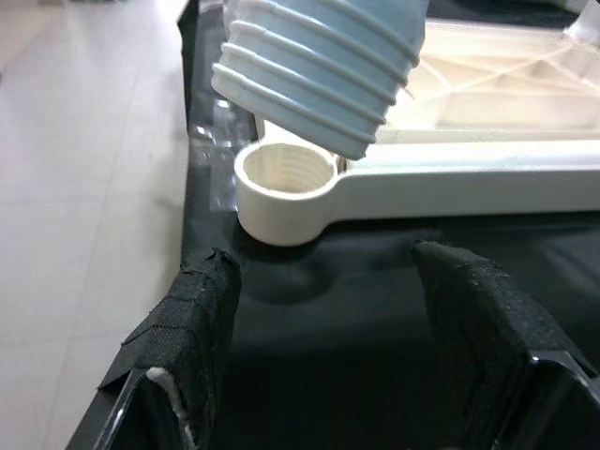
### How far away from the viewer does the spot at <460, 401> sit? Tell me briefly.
From where the picture was taken, the spot at <460, 401> is about 7.6 centimeters away.

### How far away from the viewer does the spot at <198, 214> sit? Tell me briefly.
From where the picture was taken, the spot at <198, 214> is about 22.6 centimeters away.

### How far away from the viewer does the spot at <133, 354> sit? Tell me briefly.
From where the picture was taken, the spot at <133, 354> is about 6.3 centimeters away.

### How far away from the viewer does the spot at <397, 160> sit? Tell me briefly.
From where the picture was taken, the spot at <397, 160> is about 22.8 centimeters away.

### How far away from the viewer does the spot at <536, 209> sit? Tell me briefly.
From where the picture was taken, the spot at <536, 209> is about 25.3 centimeters away.

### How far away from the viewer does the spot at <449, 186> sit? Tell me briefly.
From where the picture was taken, the spot at <449, 186> is about 22.9 centimeters away.

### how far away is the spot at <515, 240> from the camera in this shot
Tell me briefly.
The distance from the camera to the spot at <515, 240> is 24.7 centimeters.

